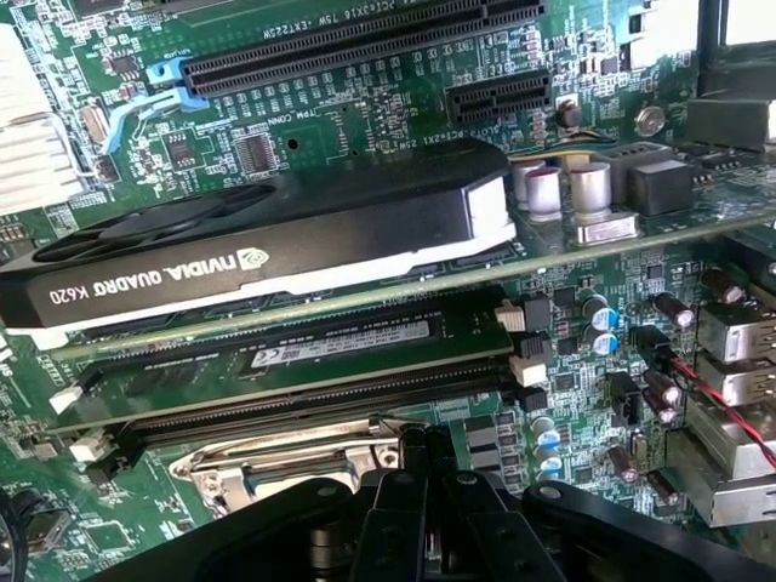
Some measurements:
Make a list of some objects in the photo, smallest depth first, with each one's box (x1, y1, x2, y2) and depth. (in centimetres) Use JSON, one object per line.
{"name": "black graphics card", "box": [0, 139, 514, 349], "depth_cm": 7.2}
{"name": "silver cylindrical capacitor", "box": [570, 162, 612, 224], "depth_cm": 7.9}
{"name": "silver cylindrical capacitor", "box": [525, 167, 561, 223], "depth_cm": 8.3}
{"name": "silver cylindrical capacitor", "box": [510, 160, 546, 211], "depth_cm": 9.2}
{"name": "black PCIe slot", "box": [183, 0, 544, 97], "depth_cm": 11.5}
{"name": "black PCIe slot", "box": [447, 70, 552, 125], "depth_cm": 12.0}
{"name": "green motherboard", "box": [0, 0, 776, 582], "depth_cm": 12.5}
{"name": "white plastic connector", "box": [495, 299, 525, 332], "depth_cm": 13.5}
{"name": "silver cylindrical capacitor", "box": [654, 292, 695, 330], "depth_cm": 14.5}
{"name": "white plastic connector", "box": [509, 356, 548, 387], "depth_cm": 14.5}
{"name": "silver cylindrical capacitor", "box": [701, 269, 744, 304], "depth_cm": 14.6}
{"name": "white plastic connector", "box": [48, 386, 84, 415], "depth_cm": 14.6}
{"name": "silver cylindrical capacitor", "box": [582, 295, 618, 331], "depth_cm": 14.9}
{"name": "white plastic connector", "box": [69, 428, 112, 463], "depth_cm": 15.8}
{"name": "silver cylindrical capacitor", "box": [643, 369, 681, 407], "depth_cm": 15.9}
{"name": "silver cylindrical capacitor", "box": [643, 389, 678, 426], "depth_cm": 16.0}
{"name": "black PCIe slot", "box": [114, 358, 515, 447], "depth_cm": 16.8}
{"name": "silver cylindrical capacitor", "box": [530, 417, 560, 447], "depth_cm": 17.0}
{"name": "silver cylindrical capacitor", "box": [535, 447, 563, 472], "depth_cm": 17.3}
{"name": "silver cylindrical capacitor", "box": [607, 445, 638, 484], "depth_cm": 17.9}

